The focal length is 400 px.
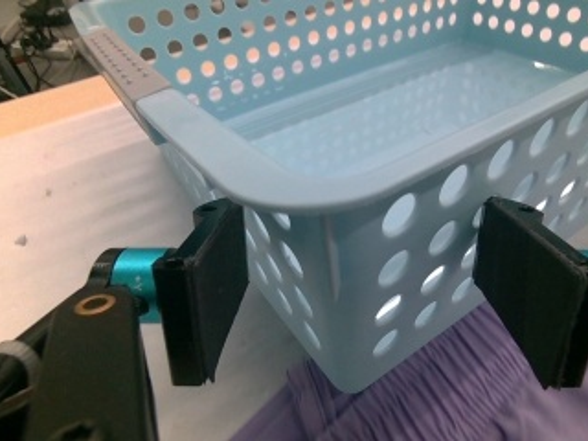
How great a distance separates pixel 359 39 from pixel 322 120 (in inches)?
3.22

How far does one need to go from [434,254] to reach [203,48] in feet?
0.694

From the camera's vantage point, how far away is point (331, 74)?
304 millimetres

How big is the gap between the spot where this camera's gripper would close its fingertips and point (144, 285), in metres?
0.058

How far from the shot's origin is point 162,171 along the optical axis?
9.44 inches

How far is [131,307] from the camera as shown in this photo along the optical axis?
7.0 centimetres

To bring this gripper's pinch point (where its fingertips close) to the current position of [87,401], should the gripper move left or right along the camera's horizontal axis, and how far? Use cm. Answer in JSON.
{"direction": "left", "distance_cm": 4.5}

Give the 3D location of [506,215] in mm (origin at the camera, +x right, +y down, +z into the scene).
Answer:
(50, -1, 90)

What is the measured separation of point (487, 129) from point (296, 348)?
0.392 ft

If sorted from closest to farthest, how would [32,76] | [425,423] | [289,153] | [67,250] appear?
1. [425,423]
2. [67,250]
3. [289,153]
4. [32,76]

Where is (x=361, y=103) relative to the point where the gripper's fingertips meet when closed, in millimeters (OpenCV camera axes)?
(29, -86, 173)

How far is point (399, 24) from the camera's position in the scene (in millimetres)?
310

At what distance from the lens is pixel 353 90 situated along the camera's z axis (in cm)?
29.7

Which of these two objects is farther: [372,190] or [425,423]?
[425,423]

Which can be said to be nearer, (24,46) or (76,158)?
(76,158)

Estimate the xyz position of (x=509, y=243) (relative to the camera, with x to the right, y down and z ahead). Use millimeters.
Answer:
(50, 5, 89)

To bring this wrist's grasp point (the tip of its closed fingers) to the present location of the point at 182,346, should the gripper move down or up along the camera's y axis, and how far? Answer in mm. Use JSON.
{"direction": "down", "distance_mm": 22}

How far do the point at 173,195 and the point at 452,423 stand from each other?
0.573 ft

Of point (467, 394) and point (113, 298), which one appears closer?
point (113, 298)

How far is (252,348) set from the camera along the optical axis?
0.169 meters

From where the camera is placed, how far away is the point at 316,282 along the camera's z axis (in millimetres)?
90

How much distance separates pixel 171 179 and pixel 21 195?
0.080 meters

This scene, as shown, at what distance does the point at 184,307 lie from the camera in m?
0.075

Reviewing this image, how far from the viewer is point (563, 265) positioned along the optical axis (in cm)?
7.2

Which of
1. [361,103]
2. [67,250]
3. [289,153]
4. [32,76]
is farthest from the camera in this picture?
[32,76]

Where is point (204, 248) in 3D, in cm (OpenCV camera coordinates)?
(-1.7, 0.6, 7.9)

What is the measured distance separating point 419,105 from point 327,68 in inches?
3.00
